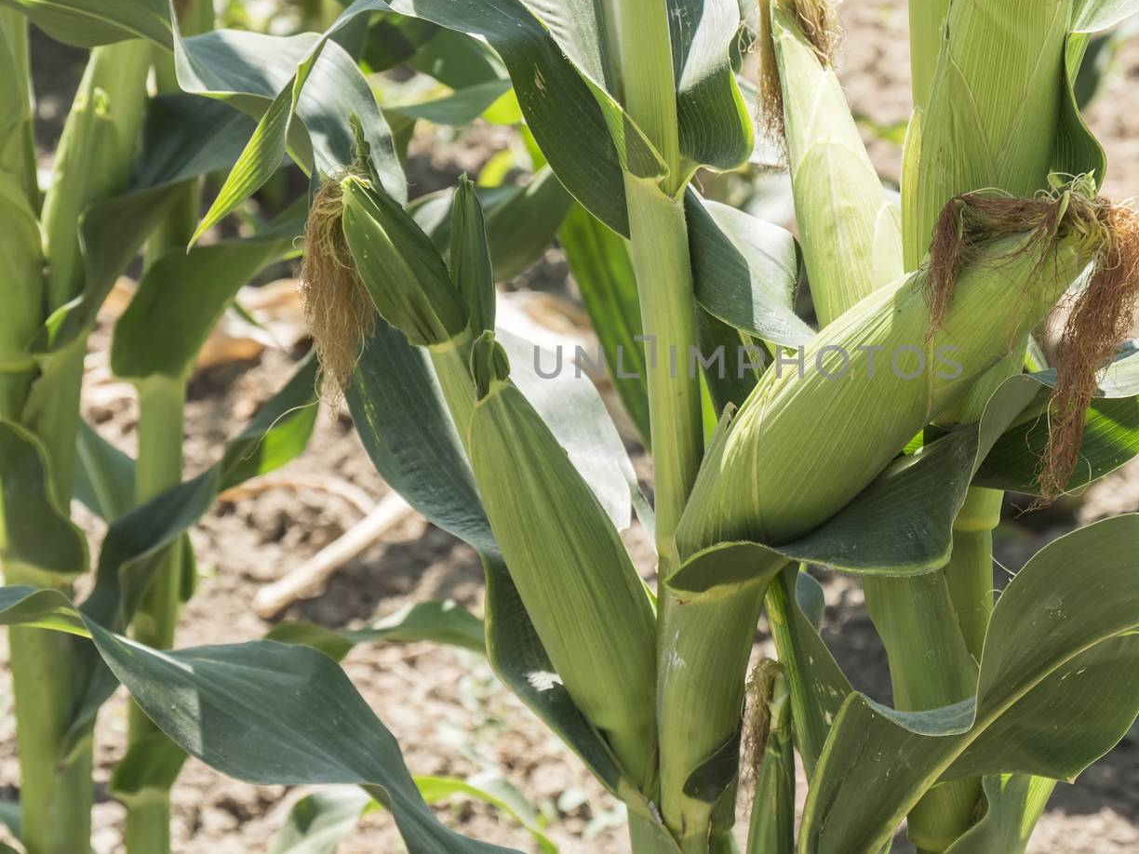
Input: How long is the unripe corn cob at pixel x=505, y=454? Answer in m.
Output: ~0.261m.
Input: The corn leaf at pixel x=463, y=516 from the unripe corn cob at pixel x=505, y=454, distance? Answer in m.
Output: ~0.103m.
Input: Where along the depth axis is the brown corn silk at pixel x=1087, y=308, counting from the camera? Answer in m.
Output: ~0.790m.
